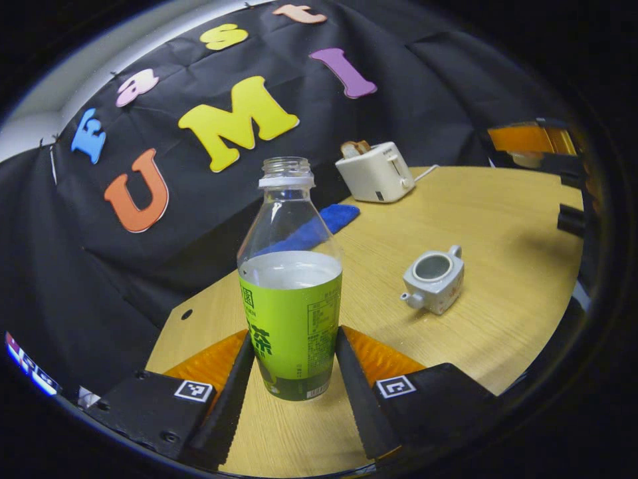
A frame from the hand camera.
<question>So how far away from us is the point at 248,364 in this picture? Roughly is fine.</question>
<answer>Approximately 10cm.</answer>
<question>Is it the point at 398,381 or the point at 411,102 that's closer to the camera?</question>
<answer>The nearer one is the point at 398,381.</answer>
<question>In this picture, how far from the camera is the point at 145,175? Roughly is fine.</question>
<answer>The depth is 51cm.</answer>
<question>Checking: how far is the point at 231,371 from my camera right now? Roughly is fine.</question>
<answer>Roughly 8cm.</answer>
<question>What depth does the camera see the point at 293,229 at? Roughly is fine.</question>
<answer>I'd say 10cm.</answer>
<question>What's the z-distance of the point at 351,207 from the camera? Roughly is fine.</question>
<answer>I'd estimate 60cm.</answer>
